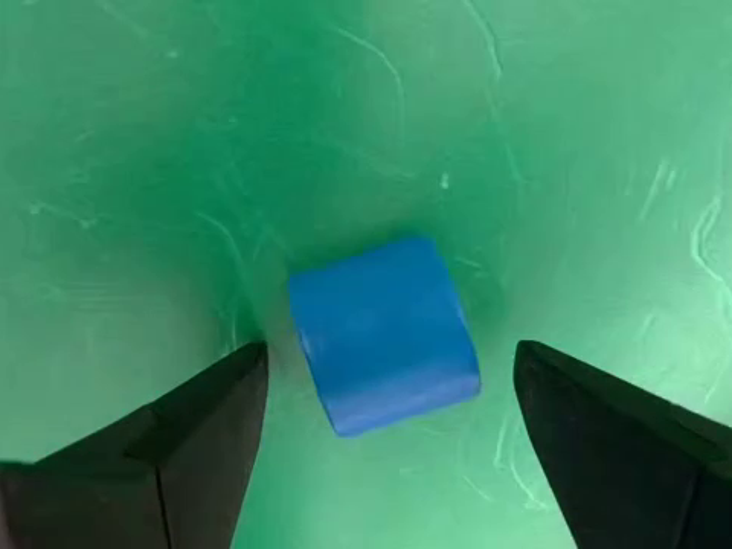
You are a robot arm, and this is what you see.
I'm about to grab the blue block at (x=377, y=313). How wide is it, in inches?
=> Roughly 1.2 inches.
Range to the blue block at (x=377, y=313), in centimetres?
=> Roughly 9.0 centimetres.
